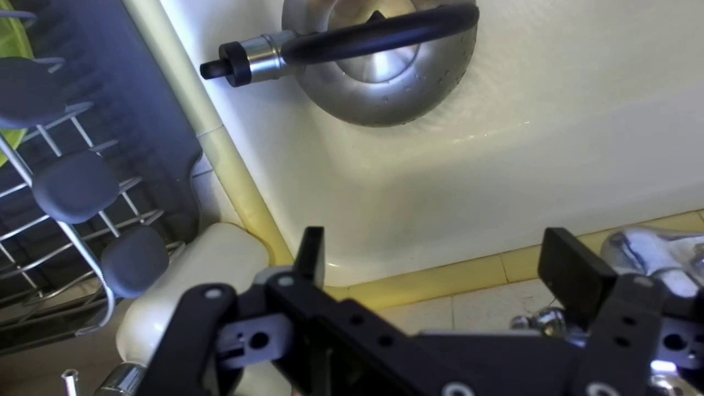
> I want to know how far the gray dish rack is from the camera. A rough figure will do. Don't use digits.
Thirty-one centimetres
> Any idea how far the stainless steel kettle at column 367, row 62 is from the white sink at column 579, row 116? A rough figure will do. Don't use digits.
Twenty-seven centimetres
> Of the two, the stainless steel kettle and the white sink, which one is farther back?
The white sink
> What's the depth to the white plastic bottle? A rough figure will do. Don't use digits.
Thirty-four centimetres
